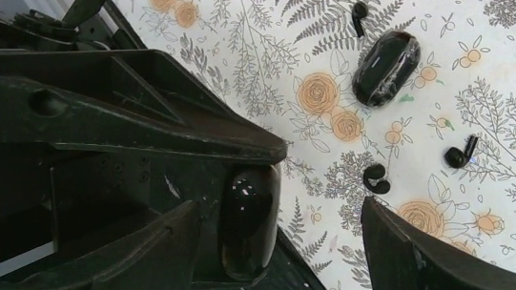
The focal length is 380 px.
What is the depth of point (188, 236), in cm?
12.8
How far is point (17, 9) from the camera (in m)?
0.512
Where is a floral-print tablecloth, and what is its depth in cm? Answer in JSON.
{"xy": [266, 32], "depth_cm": 37.1}
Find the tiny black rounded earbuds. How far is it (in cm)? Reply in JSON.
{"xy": [461, 155], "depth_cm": 30.1}
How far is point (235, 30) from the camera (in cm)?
38.4
